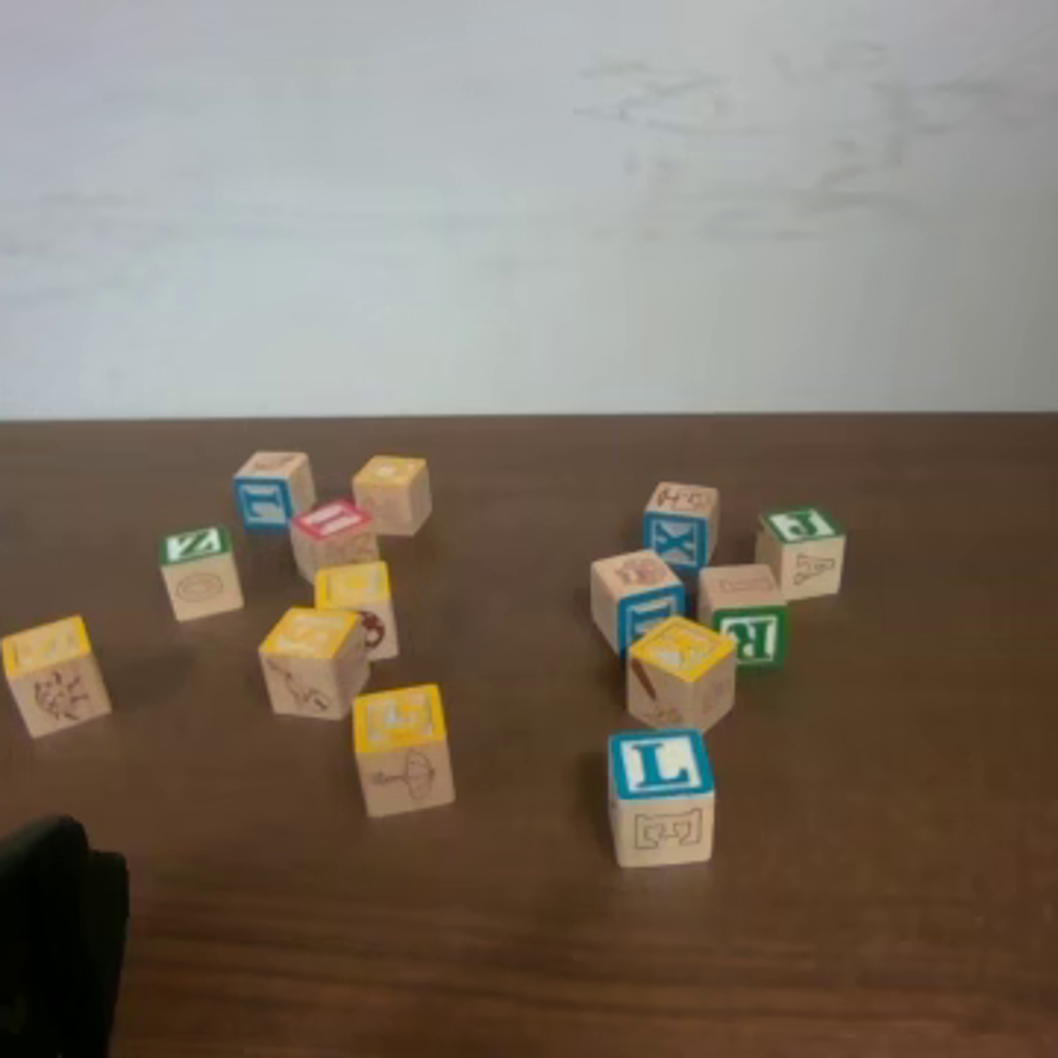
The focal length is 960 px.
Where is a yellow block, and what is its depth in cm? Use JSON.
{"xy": [392, 715], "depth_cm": 33.2}
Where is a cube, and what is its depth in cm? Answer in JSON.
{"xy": [54, 674], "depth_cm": 37.3}
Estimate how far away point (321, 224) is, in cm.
58.8
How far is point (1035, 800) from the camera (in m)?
0.33
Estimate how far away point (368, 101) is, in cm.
55.0
